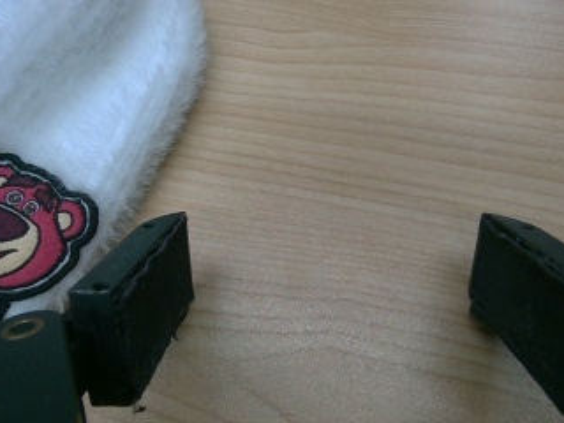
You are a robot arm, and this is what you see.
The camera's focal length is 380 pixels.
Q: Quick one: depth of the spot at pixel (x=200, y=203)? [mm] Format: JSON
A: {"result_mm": 117}
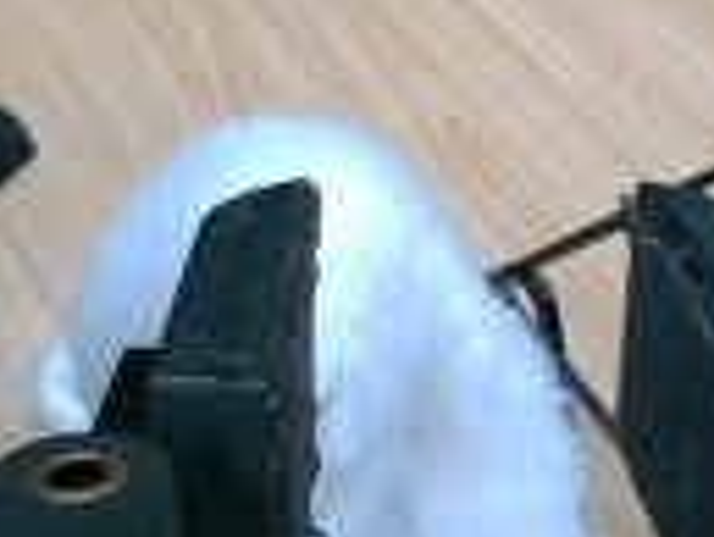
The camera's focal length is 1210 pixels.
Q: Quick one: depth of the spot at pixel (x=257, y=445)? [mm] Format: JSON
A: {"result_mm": 75}
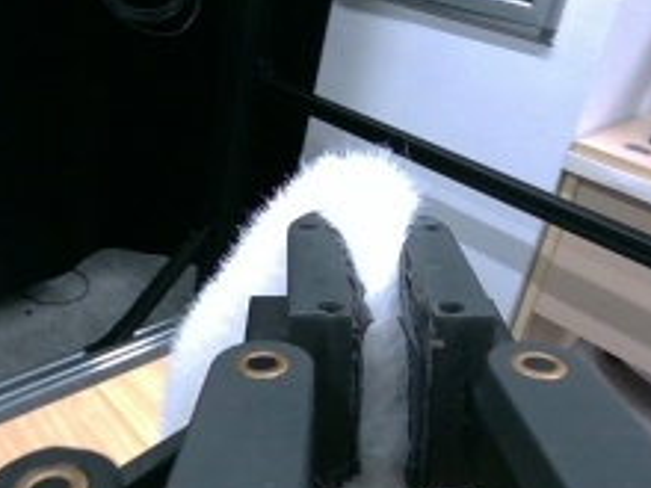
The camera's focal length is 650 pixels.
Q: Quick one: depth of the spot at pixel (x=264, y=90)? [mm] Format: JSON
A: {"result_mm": 1449}
